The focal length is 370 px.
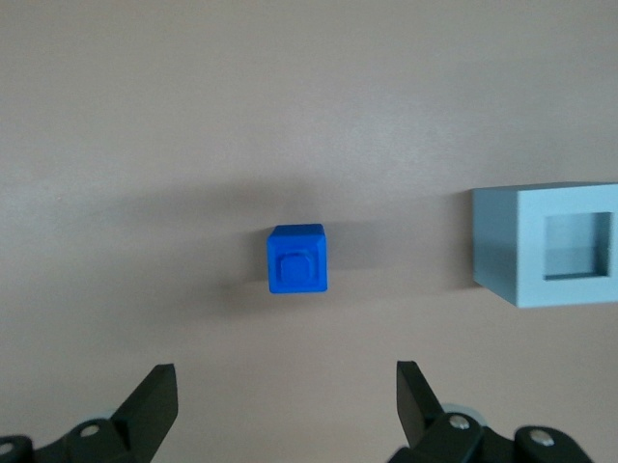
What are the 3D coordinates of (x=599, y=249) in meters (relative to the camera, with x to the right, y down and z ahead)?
(0.221, 0.013, 0.285)

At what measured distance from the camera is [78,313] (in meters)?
0.365

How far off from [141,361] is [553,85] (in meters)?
0.476

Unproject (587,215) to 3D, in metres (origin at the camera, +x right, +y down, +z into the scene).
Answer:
(0.210, -0.013, 0.282)

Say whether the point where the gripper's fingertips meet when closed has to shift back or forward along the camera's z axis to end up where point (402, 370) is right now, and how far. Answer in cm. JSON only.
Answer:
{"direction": "back", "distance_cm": 2.7}

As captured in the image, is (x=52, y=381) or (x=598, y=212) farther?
(x=52, y=381)

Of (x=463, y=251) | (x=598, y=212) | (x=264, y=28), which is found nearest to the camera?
(x=598, y=212)

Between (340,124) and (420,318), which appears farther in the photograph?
(420,318)

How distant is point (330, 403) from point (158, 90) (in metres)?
0.346

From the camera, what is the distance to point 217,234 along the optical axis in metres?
0.356

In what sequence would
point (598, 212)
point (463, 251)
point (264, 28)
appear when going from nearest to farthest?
point (598, 212)
point (264, 28)
point (463, 251)

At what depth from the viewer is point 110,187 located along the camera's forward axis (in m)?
0.349

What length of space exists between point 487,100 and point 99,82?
13.96 inches

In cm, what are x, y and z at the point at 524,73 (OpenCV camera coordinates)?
(19.3, -14.5, 33.6)

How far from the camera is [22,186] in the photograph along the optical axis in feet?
1.143

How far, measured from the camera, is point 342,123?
342 mm

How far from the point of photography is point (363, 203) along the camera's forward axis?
352mm

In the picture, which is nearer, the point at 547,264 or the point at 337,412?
the point at 547,264

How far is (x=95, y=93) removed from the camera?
1.107ft

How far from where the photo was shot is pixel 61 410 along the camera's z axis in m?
0.378

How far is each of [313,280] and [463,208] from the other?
0.547ft

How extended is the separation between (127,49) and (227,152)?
0.417 feet

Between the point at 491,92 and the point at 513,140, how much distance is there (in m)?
0.049

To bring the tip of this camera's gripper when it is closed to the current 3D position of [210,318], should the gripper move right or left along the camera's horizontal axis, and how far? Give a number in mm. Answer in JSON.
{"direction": "left", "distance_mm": 91}

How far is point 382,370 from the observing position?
374 millimetres

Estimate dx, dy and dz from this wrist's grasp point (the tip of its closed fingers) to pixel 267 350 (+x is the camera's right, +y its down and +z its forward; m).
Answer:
(-0.036, 0.065, 0.216)

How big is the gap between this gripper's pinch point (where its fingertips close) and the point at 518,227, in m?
0.212
